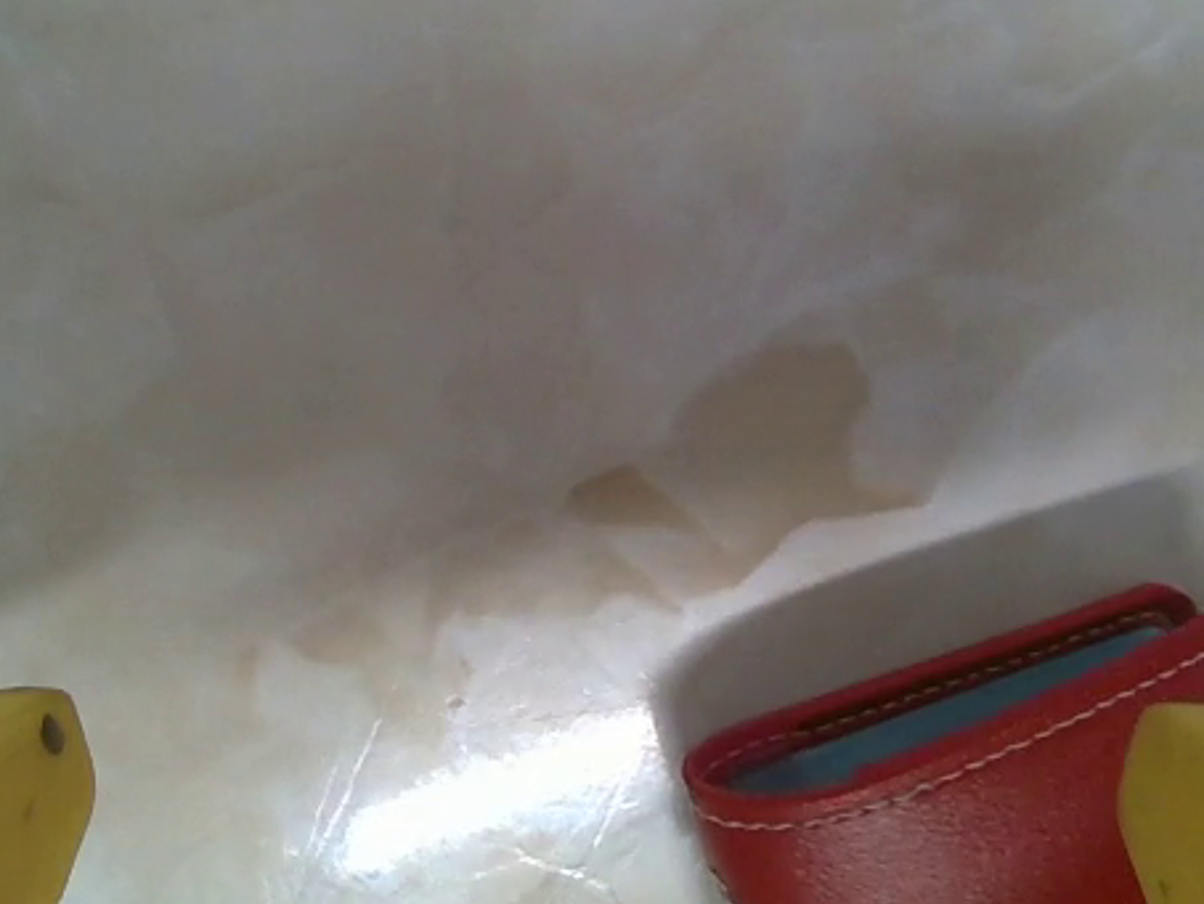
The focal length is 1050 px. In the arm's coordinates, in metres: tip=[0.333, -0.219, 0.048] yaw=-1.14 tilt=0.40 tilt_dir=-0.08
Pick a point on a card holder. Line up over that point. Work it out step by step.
Card holder: pixel (908, 831)
Spot straight below the gripper: (548, 618)
Error right in the image: about 0.036 m
Error up in the image: about -0.019 m
Image right, in the arm's axes = (cos(yaw), sin(yaw)) = (cos(-1.14), sin(-1.14)) = (0.418, -0.909)
Image up, in the arm's axes = (-sin(yaw), cos(yaw)) = (0.909, 0.418)
Move = error right * image right + error up * image up = 0.036 * (0.418, -0.909) + (-0.019) * (0.909, 0.418) = (-0.002, -0.041) m
Target = tip + move = (0.333, -0.219) + (-0.002, -0.041) = (0.331, -0.260) m
Length of the move = sqrt((-0.002)^2 + (-0.041)^2) = 0.041 m
Already lined up (within 0.02 m)? 0.041 >= 0.02, so no
